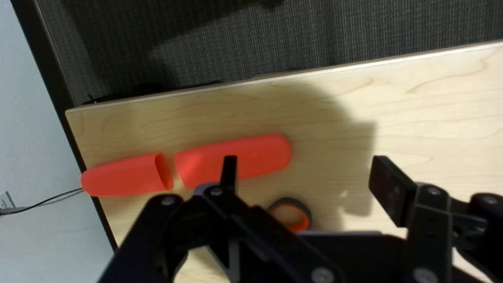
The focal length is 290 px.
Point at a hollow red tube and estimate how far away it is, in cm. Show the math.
Position in the image: (121, 177)
Edges: (123, 159), (129, 195)
Size in pixels = √((129 - 123)² + (195 - 159)²) = 36 px
True size ≈ 3.9 cm
Depth = focal length × true size / size in pixels = 290 × 3.9 / 36 = 31.4 cm
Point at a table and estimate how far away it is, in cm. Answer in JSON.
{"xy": [432, 118], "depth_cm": 24.6}
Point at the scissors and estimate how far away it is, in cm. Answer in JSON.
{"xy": [301, 225], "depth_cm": 30.3}
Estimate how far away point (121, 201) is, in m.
0.35
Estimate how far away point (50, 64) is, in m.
1.18
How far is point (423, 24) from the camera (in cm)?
92.3
